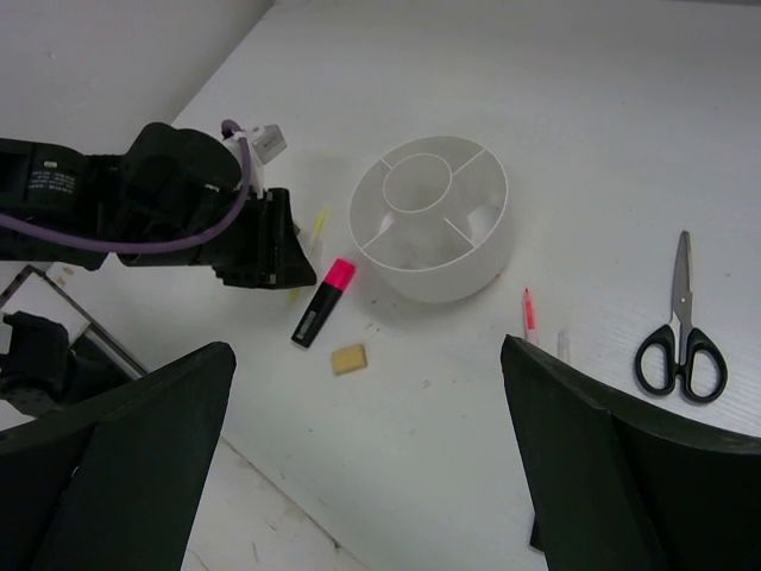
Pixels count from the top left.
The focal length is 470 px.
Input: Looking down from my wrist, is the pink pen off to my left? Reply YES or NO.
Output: NO
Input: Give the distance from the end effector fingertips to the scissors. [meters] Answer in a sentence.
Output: I estimate 0.345 m.
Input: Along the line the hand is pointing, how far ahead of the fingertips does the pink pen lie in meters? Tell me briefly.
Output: About 0.174 m along the axis.
